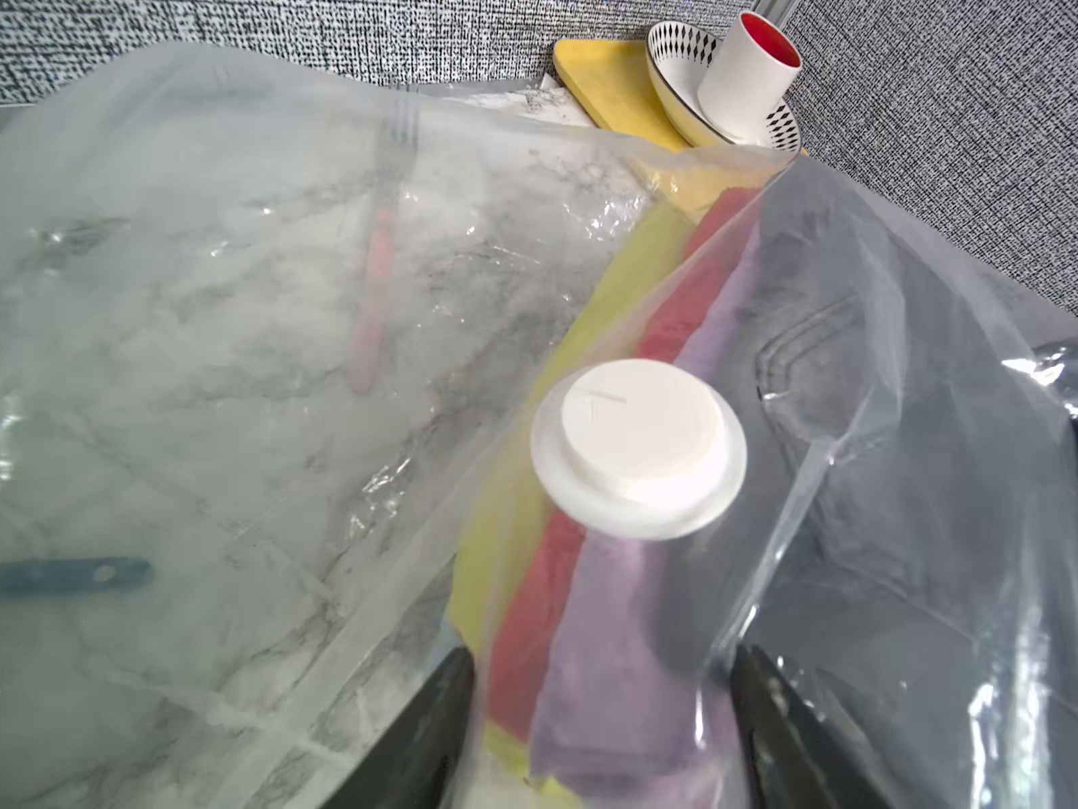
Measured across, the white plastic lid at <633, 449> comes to 4.4 centimeters.
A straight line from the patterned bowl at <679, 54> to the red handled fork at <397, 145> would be 37.1 centimeters long.
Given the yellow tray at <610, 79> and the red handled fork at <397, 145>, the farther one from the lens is the yellow tray.
